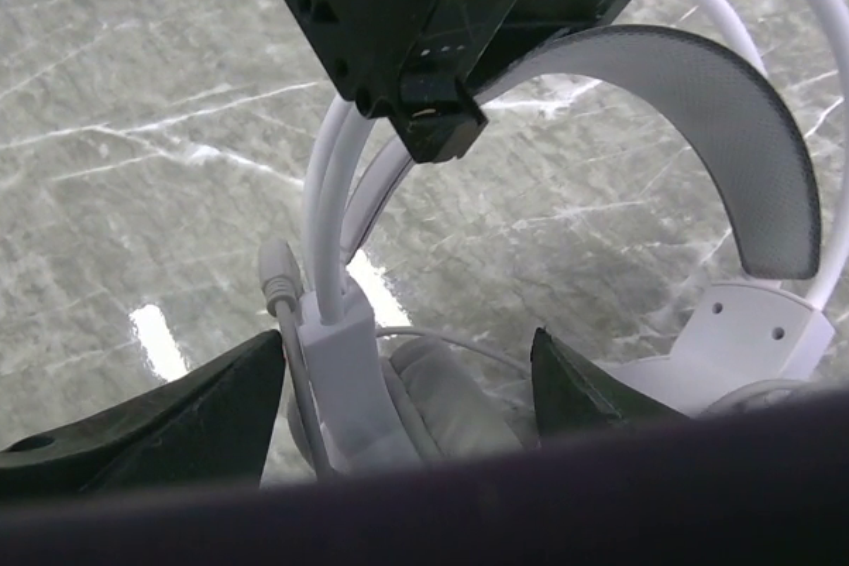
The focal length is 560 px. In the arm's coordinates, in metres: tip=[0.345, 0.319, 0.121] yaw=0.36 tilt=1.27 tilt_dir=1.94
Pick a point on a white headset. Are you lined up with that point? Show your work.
White headset: at (756, 338)
Spot straight below the gripper: (410, 368)
Gap right in the image ≈ 0.121 m
Gap up in the image ≈ 0.014 m
Image right, in the arm's axes = (cos(yaw), sin(yaw)) = (cos(0.36), sin(0.36)) = (0.936, 0.352)
Image up, in the arm's axes = (-sin(yaw), cos(yaw)) = (-0.352, 0.936)
Move = gap right * image right + gap up * image up = 0.121 * (0.936, 0.352) + 0.014 * (-0.352, 0.936) = (0.108, 0.056) m
Goal = tip + move = (0.345, 0.319) + (0.108, 0.056) = (0.453, 0.375) m
Length of the move = sqrt(0.108^2 + 0.056^2) = 0.122 m
Lined up (within 0.02 m)? 0.122 >= 0.02, so no
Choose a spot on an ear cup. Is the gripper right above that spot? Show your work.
Ear cup: at (428, 398)
Spot straight below the gripper: (410, 368)
Gap right in the image ≈ 0.006 m
Gap up in the image ≈ -0.010 m
Image right, in the arm's axes = (cos(yaw), sin(yaw)) = (cos(0.36), sin(0.36)) = (0.936, 0.352)
Image up, in the arm's axes = (-sin(yaw), cos(yaw)) = (-0.352, 0.936)
Move = gap right * image right + gap up * image up = 0.006 * (0.936, 0.352) + (-0.010) * (-0.352, 0.936) = (0.009, -0.007) m
Goal = tip + move = (0.345, 0.319) + (0.009, -0.007) = (0.354, 0.312) m
Length of the move = sqrt(0.009^2 + (-0.007)^2) = 0.011 m
Lined up (within 0.02 m)? 0.011 < 0.02, so yes
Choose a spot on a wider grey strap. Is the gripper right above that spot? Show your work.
Wider grey strap: at (721, 105)
Spot straight below the gripper: (410, 368)
Gap right in the image ≈ 0.095 m
Gap up in the image ≈ 0.072 m
Image right, in the arm's axes = (cos(yaw), sin(yaw)) = (cos(0.36), sin(0.36)) = (0.936, 0.352)
Image up, in the arm's axes = (-sin(yaw), cos(yaw)) = (-0.352, 0.936)
Move = gap right * image right + gap up * image up = 0.095 * (0.936, 0.352) + 0.072 * (-0.352, 0.936) = (0.064, 0.101) m
Goal = tip + move = (0.345, 0.319) + (0.064, 0.101) = (0.409, 0.420) m
Length of the move = sqrt(0.064^2 + 0.101^2) = 0.120 m
Lined up (within 0.02 m)? 0.120 >= 0.02, so no
